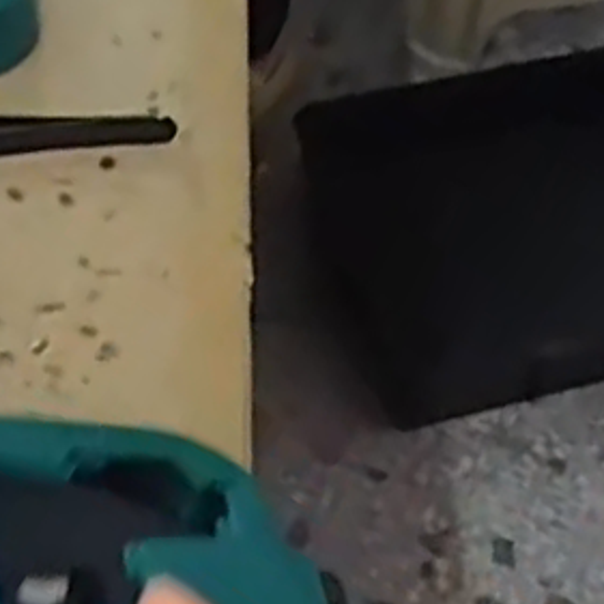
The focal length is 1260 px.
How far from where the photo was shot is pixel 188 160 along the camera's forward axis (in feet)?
1.111

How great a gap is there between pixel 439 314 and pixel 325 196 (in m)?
0.171

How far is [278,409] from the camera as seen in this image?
1218 millimetres

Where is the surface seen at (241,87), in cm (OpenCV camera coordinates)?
(-1.7, -6.0, 35.4)

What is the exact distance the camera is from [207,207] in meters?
0.328

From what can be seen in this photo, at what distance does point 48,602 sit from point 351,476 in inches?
38.44

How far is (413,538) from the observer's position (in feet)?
3.691

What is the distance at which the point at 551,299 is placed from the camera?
1263 mm

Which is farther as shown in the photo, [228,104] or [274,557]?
[228,104]

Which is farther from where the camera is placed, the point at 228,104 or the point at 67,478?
the point at 228,104

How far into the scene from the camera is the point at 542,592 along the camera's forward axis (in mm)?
1099

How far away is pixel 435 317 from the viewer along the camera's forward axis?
128.7cm

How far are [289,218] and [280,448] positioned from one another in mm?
267

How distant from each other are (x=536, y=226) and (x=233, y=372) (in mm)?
994

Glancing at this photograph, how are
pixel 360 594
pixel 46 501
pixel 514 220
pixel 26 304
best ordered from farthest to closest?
pixel 514 220 > pixel 360 594 > pixel 26 304 > pixel 46 501

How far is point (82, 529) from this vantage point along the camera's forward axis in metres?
0.206

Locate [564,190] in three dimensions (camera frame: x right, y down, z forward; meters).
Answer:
(0.262, -0.112, 1.262)

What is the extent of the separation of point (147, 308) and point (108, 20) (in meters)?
0.104

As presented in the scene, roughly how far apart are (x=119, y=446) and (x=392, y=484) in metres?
0.938

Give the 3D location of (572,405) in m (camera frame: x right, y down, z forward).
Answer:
(0.261, 0.100, 1.208)

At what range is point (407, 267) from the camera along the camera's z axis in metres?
1.303

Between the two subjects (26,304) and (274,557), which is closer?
(274,557)

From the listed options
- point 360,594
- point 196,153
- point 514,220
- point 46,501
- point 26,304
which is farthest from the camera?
point 514,220
